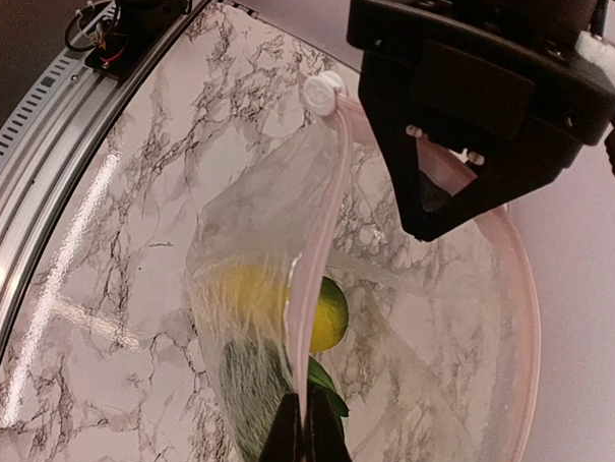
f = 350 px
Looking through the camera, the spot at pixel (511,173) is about 97 millimetres away.
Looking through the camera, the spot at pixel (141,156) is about 380 millimetres away.
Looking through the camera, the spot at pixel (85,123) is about 357 millimetres away.
